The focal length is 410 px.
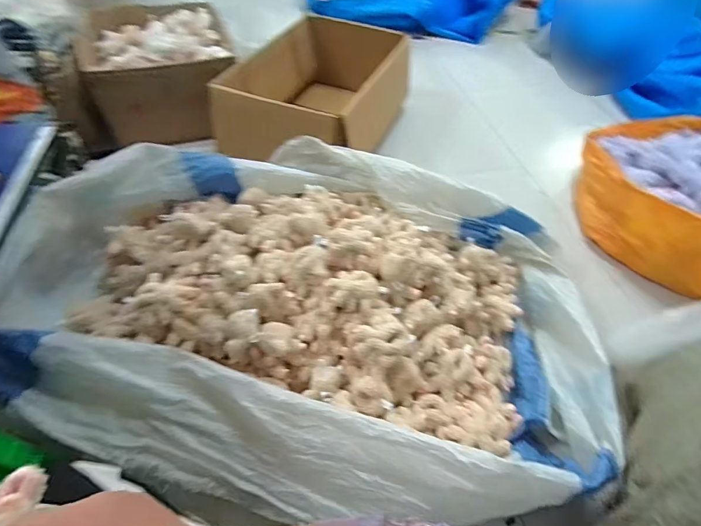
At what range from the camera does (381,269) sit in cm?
97.2

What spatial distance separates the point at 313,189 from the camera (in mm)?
1186

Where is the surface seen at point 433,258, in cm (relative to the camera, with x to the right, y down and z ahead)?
(20.5, -0.9, 99.8)

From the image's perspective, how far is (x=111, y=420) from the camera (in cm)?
80.2

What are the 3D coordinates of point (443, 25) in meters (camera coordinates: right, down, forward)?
(0.512, -1.295, 2.271)

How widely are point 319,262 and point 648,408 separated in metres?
0.742

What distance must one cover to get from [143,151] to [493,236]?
0.976 metres

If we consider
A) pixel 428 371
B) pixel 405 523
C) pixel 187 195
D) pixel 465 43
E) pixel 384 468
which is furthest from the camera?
pixel 465 43

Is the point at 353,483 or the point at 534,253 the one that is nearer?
the point at 353,483

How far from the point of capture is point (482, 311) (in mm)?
1011

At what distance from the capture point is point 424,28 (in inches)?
90.73

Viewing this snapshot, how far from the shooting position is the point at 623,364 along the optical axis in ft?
3.272

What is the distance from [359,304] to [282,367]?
22.0 cm

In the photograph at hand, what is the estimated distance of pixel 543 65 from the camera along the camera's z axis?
208.9 cm

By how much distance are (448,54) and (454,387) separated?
2.023m

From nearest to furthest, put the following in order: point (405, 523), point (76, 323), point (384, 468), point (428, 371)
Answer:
point (405, 523)
point (384, 468)
point (428, 371)
point (76, 323)

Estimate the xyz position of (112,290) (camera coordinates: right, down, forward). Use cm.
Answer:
(-60.4, 7.3, 108.0)

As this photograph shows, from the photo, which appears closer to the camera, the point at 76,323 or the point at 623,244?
the point at 76,323

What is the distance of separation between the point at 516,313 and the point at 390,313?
34.6cm

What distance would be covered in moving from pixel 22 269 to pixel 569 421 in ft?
3.884

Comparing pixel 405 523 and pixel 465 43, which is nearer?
pixel 405 523

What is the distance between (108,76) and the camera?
1.303m

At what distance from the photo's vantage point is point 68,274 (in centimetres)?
110.7
